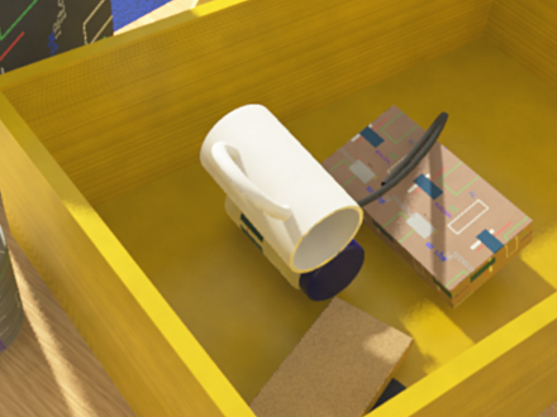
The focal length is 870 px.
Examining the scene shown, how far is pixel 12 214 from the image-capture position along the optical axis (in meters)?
0.741

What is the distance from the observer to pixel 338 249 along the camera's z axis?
0.643 meters

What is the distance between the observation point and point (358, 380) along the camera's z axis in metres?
0.665

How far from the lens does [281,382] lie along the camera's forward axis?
0.660 m

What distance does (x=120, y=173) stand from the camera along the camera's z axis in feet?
2.623

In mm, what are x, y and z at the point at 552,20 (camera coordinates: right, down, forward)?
(293, -200, 936)

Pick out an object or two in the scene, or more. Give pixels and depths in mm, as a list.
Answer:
- box (431, 207): 761 mm
- mug (284, 185): 605 mm

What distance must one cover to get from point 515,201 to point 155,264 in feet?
1.159

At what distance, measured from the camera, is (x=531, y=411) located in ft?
2.174

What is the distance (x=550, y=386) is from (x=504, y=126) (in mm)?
353

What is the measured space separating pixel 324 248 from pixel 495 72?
43.9 cm

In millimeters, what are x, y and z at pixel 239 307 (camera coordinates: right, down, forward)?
(-33, 85, 737)

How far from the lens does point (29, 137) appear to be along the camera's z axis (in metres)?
0.623

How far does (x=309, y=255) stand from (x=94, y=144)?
233mm

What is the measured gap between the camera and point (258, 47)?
0.806 m
